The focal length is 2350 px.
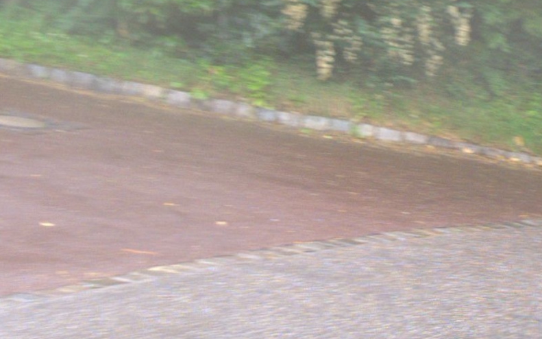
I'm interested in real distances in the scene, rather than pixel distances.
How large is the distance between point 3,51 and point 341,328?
8.01m

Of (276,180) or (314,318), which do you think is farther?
(276,180)

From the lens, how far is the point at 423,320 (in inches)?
430

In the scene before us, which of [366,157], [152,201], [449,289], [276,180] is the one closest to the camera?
[449,289]

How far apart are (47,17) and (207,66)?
5.24 ft

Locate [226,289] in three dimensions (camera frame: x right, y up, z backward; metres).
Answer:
(-0.22, -0.57, -11.35)

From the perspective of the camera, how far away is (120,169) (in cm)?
1474

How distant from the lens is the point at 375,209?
14887mm

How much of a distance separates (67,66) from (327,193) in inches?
137

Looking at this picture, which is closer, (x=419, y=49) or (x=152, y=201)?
(x=152, y=201)

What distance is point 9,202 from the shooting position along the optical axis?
13.0 metres

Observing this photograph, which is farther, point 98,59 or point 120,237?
point 98,59

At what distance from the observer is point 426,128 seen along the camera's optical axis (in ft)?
59.7

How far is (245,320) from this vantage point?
10.6m

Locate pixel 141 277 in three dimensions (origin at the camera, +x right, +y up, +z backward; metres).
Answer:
(-0.64, -0.53, -11.59)

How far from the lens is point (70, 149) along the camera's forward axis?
50.0 ft

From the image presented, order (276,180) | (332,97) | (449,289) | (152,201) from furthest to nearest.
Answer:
1. (332,97)
2. (276,180)
3. (152,201)
4. (449,289)

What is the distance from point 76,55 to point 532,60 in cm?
398

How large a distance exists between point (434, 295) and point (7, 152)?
408 cm

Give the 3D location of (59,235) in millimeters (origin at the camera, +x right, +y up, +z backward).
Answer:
(-1115, -342, -12357)

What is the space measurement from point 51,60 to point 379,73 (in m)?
2.57

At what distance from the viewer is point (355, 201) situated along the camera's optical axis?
14848 millimetres

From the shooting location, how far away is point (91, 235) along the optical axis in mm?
12358
